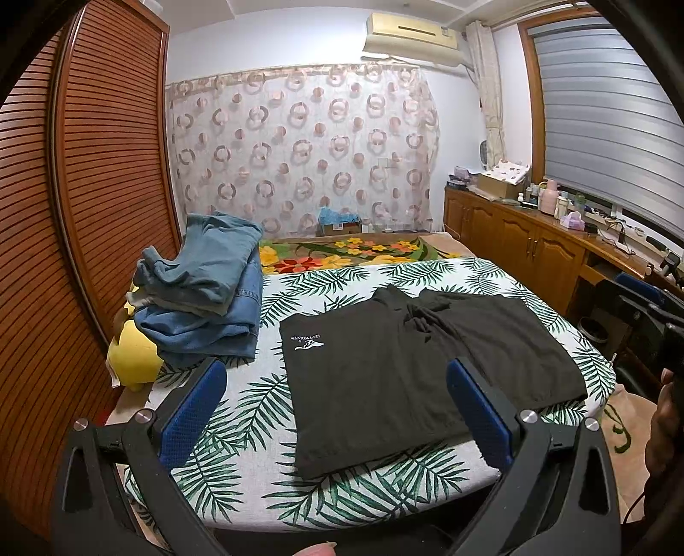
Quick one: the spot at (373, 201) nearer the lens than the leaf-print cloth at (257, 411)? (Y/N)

N

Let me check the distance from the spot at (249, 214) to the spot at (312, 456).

approximately 83.2 inches

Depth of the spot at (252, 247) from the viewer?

approximately 15.3 inches

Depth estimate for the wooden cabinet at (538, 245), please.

approximately 47.2 inches

